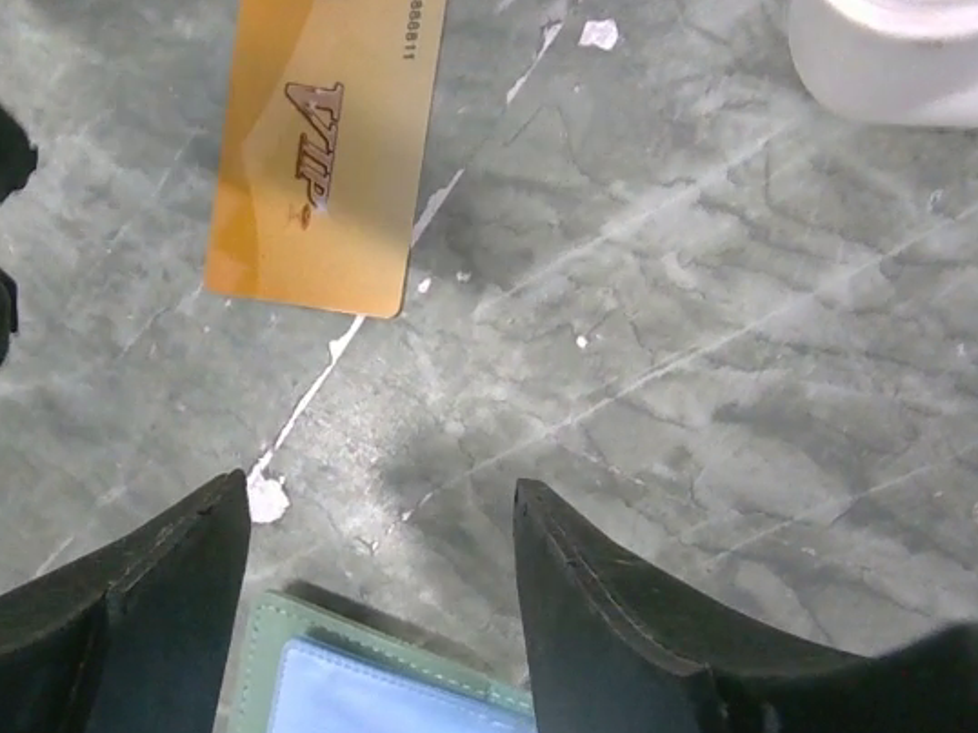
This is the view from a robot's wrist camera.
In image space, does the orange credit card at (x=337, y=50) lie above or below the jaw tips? Above.
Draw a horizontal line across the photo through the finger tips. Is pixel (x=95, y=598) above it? No.
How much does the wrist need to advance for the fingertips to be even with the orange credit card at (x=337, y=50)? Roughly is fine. 9cm.
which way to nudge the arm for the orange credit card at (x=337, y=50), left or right Left.
